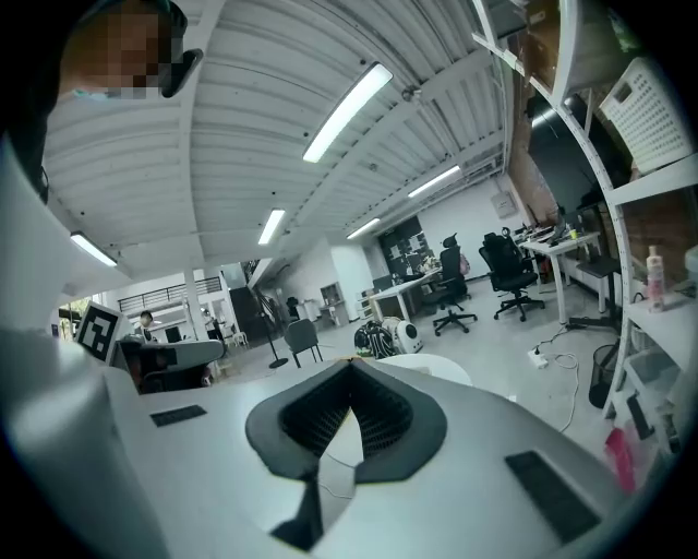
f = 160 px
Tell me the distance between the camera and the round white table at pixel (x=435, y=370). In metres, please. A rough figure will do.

It's roughly 0.5 metres from the lens.

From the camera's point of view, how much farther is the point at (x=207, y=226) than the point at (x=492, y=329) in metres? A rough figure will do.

It's 0.8 metres farther away.

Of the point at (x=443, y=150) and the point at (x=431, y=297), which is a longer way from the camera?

The point at (x=443, y=150), it's more distant.

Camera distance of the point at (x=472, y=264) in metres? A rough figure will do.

Looks like 4.2 metres.

